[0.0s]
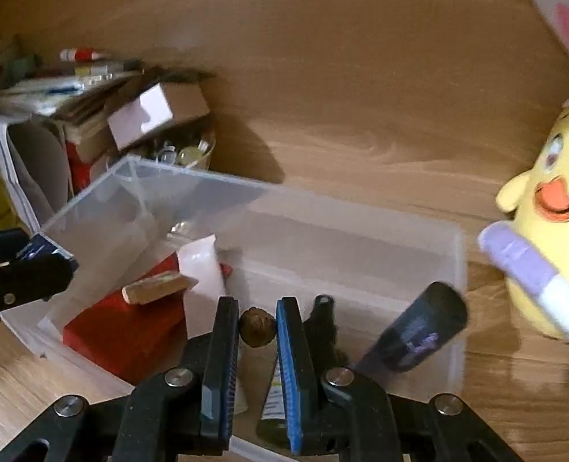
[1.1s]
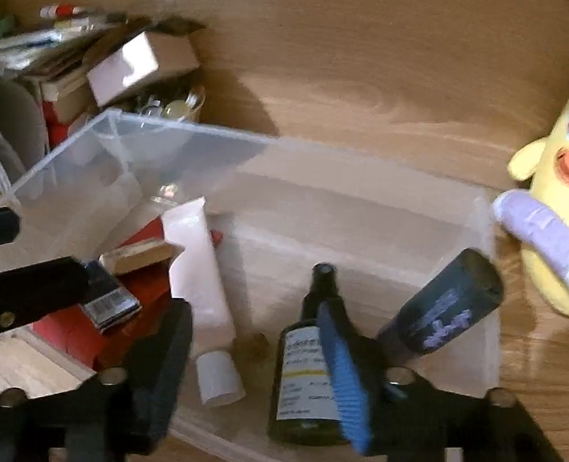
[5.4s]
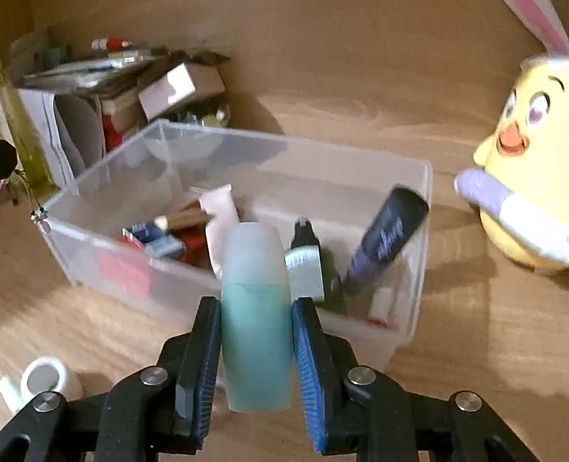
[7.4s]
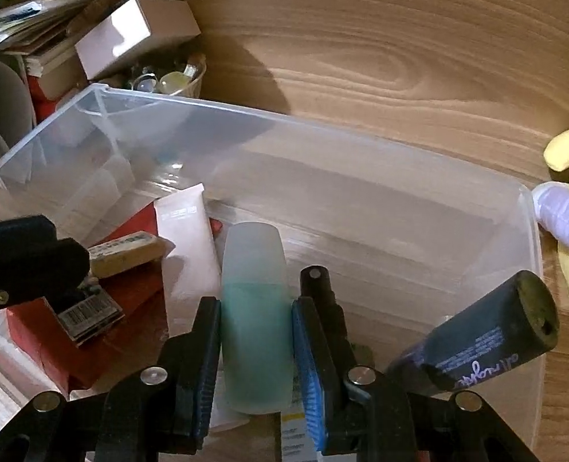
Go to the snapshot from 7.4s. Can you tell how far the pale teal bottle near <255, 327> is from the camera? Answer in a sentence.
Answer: The depth of the pale teal bottle near <255, 327> is 4.4 in.
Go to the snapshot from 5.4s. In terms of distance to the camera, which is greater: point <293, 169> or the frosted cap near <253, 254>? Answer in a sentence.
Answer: Between point <293, 169> and the frosted cap near <253, 254>, the greater distance from the camera belongs to point <293, 169>.
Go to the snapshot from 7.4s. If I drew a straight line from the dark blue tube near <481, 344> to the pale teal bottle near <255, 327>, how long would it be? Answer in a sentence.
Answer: The dark blue tube near <481, 344> and the pale teal bottle near <255, 327> are 2.8 in apart.
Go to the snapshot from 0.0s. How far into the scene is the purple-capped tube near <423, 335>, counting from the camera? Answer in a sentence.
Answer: Along the camera's viewing axis, the purple-capped tube near <423, 335> is 5.6 in out.
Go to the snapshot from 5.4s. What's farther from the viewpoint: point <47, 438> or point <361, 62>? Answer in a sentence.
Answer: Between point <47, 438> and point <361, 62>, the more distant from the lens is point <361, 62>.
